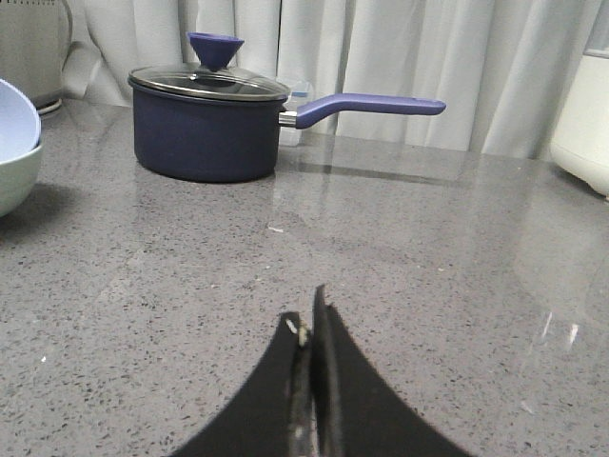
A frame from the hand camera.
Please compute the straight-line distance between pixel (375,184) and pixel (498,57). (in mm)
=> 330
Please compute the straight-line distance between pixel (500,440) and pixel (462,111). (in mm)
=> 598
Please compute the straight-line distance between pixel (481,400) and pixel (256,29). (in mm)
=> 620
Tell me the distance from the camera to pixel (375,184). (in mm)
=> 547
Relative to the camera, is pixel (462,111) farther off than pixel (223,174)?
=> Yes
